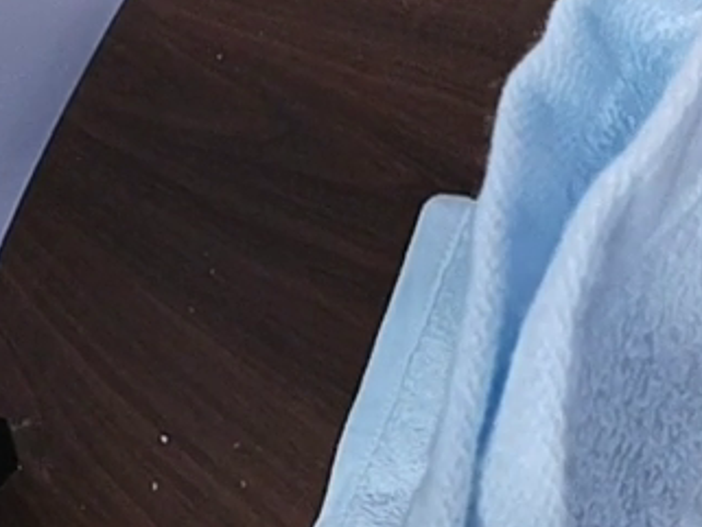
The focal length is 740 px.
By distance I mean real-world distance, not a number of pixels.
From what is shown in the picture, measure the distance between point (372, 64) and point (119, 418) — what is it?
20.4 centimetres

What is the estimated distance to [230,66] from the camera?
1.195ft

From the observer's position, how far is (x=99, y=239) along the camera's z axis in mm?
384

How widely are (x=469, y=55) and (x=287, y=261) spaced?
0.11m

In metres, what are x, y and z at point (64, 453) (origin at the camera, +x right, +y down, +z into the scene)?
(-0.151, 0.096, 0.360)

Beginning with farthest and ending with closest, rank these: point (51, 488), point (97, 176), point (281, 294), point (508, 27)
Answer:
point (97, 176), point (51, 488), point (281, 294), point (508, 27)

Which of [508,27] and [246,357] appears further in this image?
[246,357]

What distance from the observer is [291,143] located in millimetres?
330

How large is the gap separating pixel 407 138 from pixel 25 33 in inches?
11.32

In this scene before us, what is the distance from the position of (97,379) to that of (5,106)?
8.10 inches

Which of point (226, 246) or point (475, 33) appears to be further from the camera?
point (226, 246)

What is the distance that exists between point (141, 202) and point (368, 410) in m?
0.18

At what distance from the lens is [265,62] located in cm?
35.2

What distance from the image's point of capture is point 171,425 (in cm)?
32.5

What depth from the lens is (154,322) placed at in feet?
1.14

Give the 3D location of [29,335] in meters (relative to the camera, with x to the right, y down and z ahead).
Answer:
(-0.185, 0.038, 0.399)

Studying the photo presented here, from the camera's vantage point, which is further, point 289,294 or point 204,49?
point 204,49

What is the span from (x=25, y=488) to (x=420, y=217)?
0.27 m

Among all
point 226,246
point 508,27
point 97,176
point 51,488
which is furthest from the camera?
point 97,176

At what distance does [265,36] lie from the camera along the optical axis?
0.36 m

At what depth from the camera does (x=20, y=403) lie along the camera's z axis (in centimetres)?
39.0

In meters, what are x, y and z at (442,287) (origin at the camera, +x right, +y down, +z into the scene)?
(0.033, 0.008, 0.262)

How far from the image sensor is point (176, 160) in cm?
36.7
